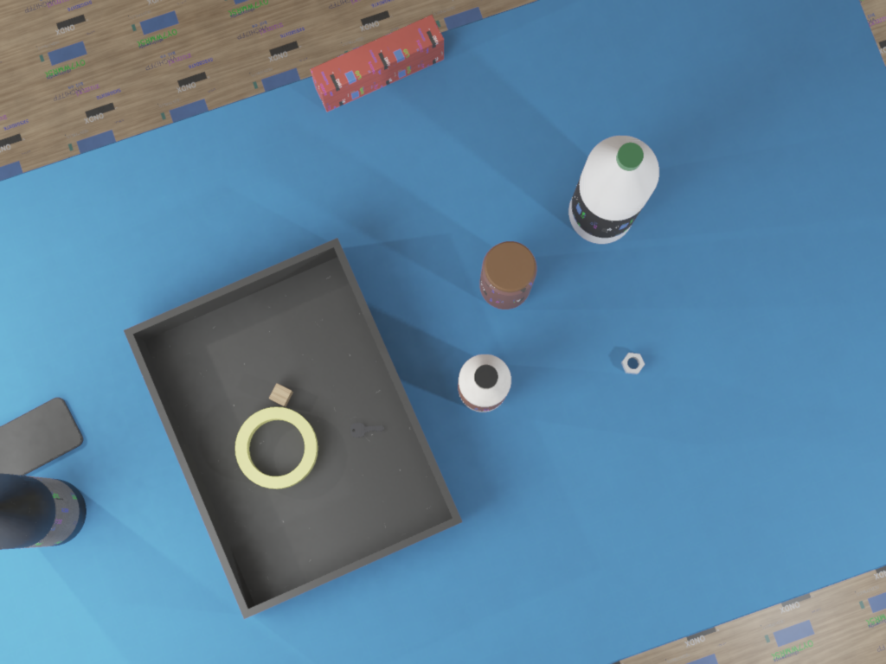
Question: Work out how far the box at pixel (x=378, y=63) is from the camera's viewpoint. (Unit: meters)
Answer: 1.92 m

Question: I want to know how far the bottle at pixel (x=613, y=188) is from the camera. (Unit: meters)
Answer: 1.73 m

Question: Depth to pixel (x=564, y=117), please. (Unit: meters)
Answer: 2.00 m

Question: Which lies at the greater depth: pixel (x=772, y=634) or pixel (x=517, y=268)?
Answer: Pixel (x=772, y=634)

Question: what depth is pixel (x=317, y=333) at
(Unit: meters)
Answer: 1.96 m

